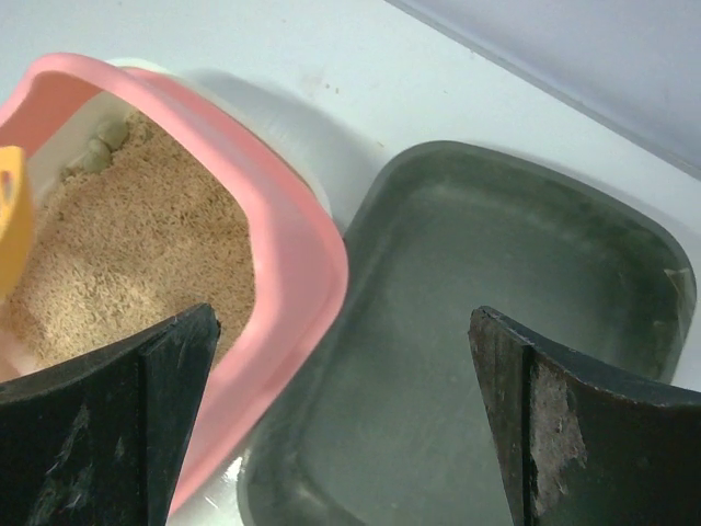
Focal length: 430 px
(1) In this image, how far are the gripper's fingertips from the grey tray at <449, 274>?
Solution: roughly 10.0 inches
